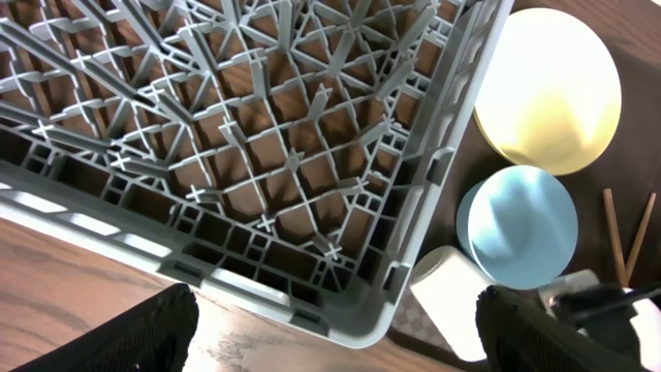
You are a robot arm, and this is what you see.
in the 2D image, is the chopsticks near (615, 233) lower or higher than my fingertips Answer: Higher
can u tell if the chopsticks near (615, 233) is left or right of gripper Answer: Right
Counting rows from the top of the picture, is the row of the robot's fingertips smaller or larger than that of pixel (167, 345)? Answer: Smaller
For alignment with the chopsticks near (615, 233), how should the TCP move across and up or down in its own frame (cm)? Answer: Right by 32.7 cm, down by 14.6 cm
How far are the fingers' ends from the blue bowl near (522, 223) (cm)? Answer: 34.4 cm
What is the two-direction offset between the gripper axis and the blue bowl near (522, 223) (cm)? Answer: Right by 20.9 cm, down by 12.6 cm
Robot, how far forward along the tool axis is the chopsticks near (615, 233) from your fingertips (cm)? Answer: 25.3 cm
